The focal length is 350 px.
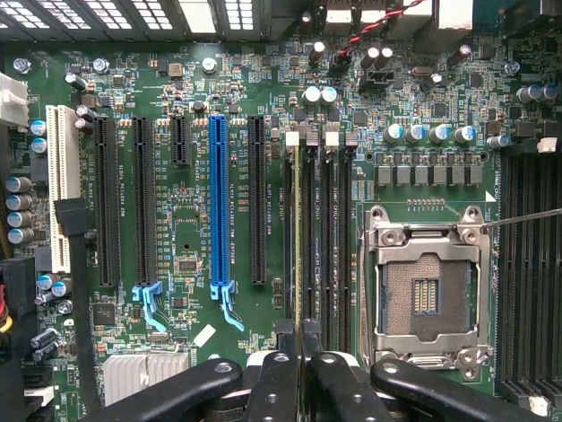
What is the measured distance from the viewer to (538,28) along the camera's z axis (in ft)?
0.627

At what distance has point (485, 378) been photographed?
0.207 meters

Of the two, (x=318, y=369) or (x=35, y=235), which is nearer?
(x=318, y=369)

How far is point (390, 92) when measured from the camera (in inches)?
7.82

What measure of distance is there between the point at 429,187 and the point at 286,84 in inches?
3.91

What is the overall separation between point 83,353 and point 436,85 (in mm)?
245

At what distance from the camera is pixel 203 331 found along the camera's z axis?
198 millimetres

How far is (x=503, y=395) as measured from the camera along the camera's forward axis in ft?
0.666

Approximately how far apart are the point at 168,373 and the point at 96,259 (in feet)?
0.244

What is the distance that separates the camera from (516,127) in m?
0.199

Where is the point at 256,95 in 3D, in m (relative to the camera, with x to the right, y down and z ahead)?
(-0.013, -0.064, 0.195)

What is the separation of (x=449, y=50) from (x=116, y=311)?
0.237 meters

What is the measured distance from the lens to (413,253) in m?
0.196

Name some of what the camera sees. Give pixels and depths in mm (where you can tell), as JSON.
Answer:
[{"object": "ram", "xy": [298, 236]}, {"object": "socket", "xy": [425, 294], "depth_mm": 202}]

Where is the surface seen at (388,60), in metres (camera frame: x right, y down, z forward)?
(0.058, -0.081, 0.190)

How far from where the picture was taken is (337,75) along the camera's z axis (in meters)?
0.196

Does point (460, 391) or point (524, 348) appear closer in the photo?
point (460, 391)
